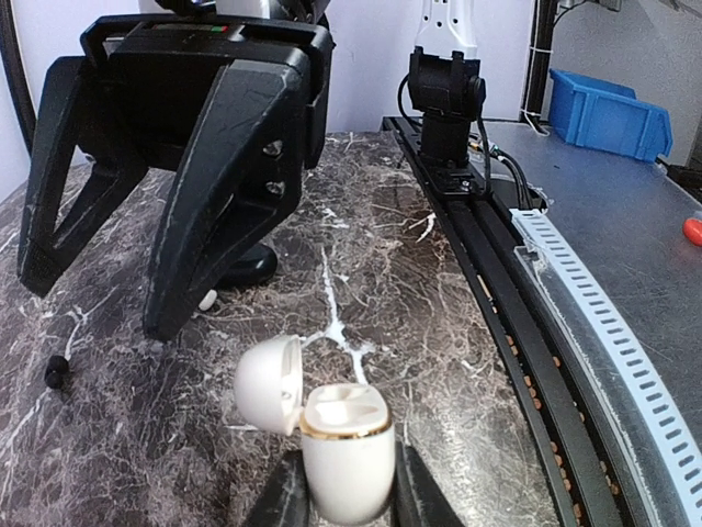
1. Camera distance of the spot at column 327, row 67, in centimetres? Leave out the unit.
11.1
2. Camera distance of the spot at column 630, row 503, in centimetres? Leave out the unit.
14.3
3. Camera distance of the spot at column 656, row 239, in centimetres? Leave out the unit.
34.0
